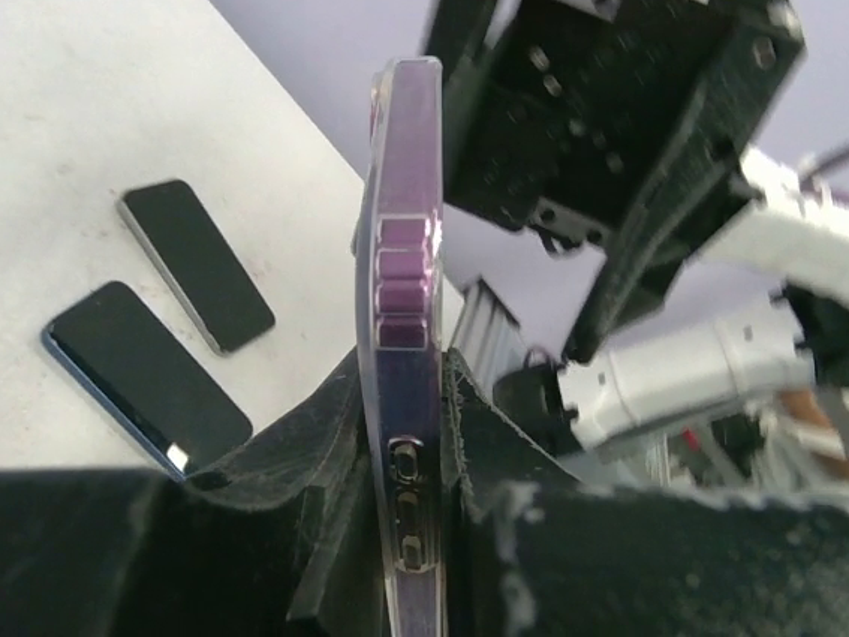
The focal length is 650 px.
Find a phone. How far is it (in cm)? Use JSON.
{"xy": [165, 216], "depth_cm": 50.4}
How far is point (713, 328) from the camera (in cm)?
53.2
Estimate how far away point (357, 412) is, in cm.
10.0
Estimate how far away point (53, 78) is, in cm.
49.4
